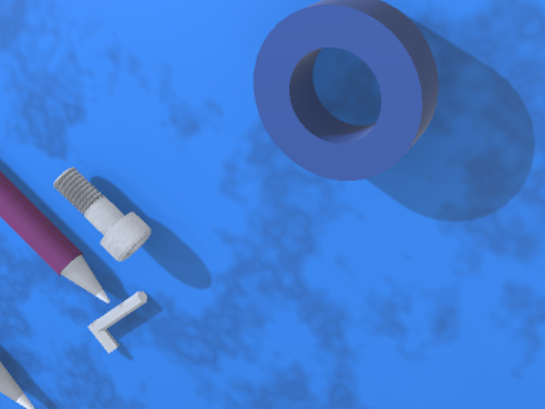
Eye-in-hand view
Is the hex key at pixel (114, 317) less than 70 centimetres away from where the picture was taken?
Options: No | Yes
Yes
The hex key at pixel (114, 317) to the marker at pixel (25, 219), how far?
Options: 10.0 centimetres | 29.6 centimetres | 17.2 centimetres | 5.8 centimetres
5.8 centimetres
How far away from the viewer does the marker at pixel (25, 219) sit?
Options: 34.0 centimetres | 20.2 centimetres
34.0 centimetres
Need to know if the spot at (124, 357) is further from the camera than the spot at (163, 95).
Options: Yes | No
Yes
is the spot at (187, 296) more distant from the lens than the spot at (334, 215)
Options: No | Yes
Yes
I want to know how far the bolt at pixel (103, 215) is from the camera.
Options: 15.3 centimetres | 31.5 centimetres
31.5 centimetres
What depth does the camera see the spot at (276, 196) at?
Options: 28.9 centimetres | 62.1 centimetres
28.9 centimetres
